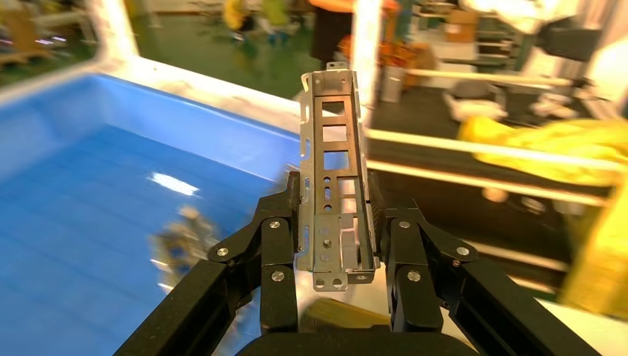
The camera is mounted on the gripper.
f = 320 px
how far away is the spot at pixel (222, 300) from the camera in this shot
99mm
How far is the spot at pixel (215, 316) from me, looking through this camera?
95mm
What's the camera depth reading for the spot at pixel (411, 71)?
1548mm
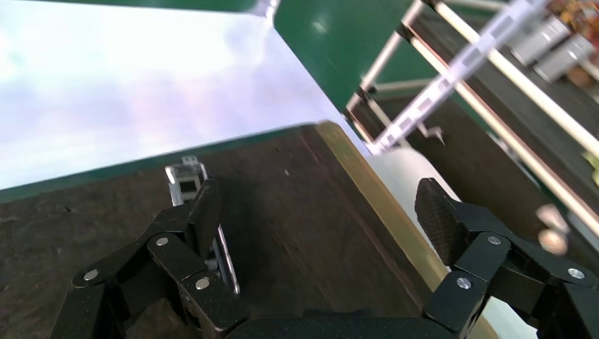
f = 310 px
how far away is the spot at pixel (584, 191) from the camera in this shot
741mm
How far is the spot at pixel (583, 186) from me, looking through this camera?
749mm
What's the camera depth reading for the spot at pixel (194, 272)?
89mm
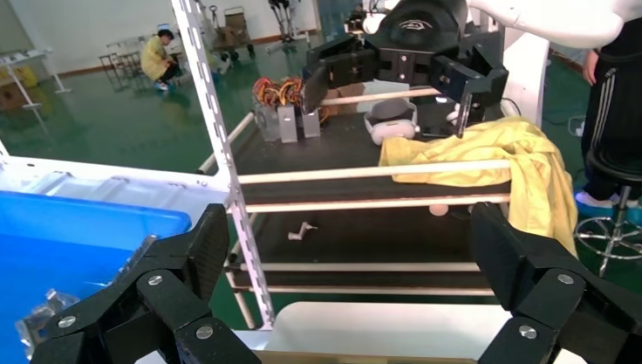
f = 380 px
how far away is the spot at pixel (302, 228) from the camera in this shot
1677mm
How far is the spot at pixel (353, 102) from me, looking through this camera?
1816mm
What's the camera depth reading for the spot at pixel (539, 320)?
85mm
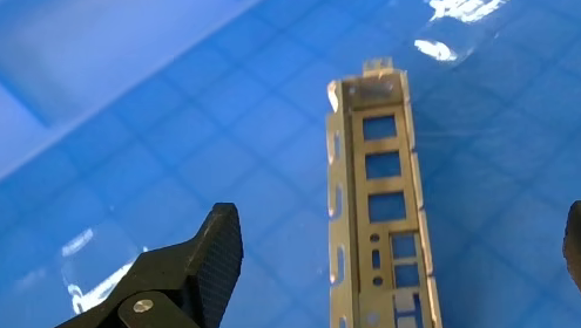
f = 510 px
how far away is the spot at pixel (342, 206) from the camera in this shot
183mm
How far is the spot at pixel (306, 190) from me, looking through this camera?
226mm
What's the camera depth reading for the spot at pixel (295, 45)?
285mm
